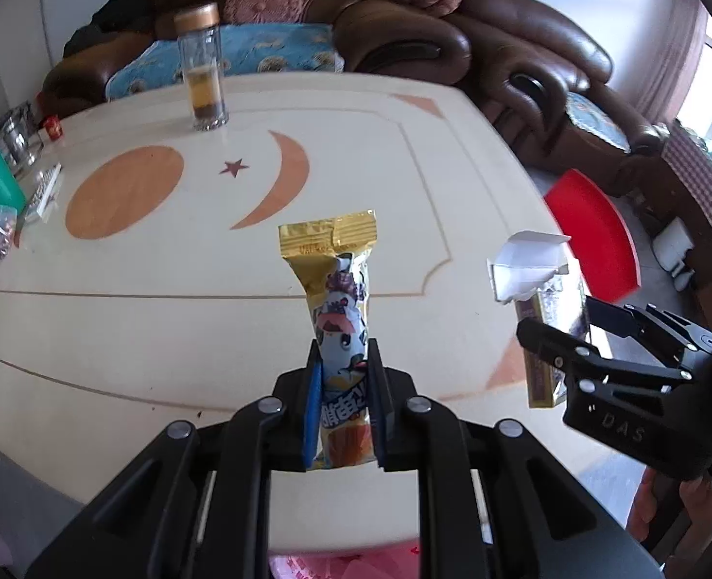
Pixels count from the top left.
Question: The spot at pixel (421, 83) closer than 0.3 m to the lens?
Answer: no

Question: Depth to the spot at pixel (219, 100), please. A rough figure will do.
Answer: 0.36 m

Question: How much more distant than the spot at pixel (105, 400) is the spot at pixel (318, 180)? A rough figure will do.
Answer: 0.16 m

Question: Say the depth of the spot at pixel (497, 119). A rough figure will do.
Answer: 1.03 m

